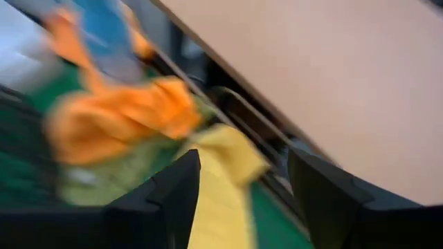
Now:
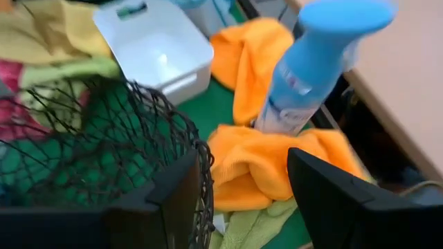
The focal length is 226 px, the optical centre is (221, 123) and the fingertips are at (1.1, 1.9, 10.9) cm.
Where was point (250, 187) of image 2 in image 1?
[101, 137]
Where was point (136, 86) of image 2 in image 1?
out of view
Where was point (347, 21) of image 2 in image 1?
out of view
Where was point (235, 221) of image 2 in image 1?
[100, 170]
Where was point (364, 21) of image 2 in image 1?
out of view
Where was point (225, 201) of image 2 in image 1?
[81, 155]
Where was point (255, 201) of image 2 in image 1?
[108, 147]
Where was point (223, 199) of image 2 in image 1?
[79, 153]
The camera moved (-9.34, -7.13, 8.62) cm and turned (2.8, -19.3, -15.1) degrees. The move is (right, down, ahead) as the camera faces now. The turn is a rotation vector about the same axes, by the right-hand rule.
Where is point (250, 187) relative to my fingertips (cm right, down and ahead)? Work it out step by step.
In image 1: (101, 137)
Lens distortion: small
Without the rotation = (101, 137) rotated by (-2.8, 19.3, 15.1) degrees = (185, 127)
Shift in x = 185 - 250 = -65 px
Pixels from centre = 185 - 221 = -36 px
Depth = (focal length · move right - pixels from centre · move ahead) / shift = (226 · (-9.34) - (-36) · 8.62) / (-65) = (-2110.84 - (-310.32)) / (-65) = -1800.52 / (-65) = 27.7 cm
Right of the camera = (x - centre x) · depth / focal length = (250 - 221) · 27.7 / 226 = 3.6 cm
Down from the camera = (y - centre y) · depth / focal length = (187 - 123) · 27.7 / 226 = 7.8 cm
From the fingertips = (right, down, depth) - fingertips = (3.6, 7.8, 27.7) - (1.1, 1.9, 10.9) = (2.5, 5.9, 16.8) cm
Is that point where the fingertips would close? no
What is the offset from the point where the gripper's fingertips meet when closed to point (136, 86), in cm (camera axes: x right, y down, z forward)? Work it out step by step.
In image 1: out of view, so can't triangulate
Depth by eye ≈ 28.6 cm
Right of the camera = (x - centre x) · depth / focal length = (136 - 221) · 28.6 / 226 = -10.8 cm
Down from the camera = (y - centre y) · depth / focal length = (86 - 123) · 28.6 / 226 = -4.7 cm
From the fingertips = (right, down, depth) - fingertips = (-10.8, -4.7, 28.6) - (1.1, 1.9, 10.9) = (-11.9, -6.6, 17.7) cm
Is that point where the fingertips would close? no
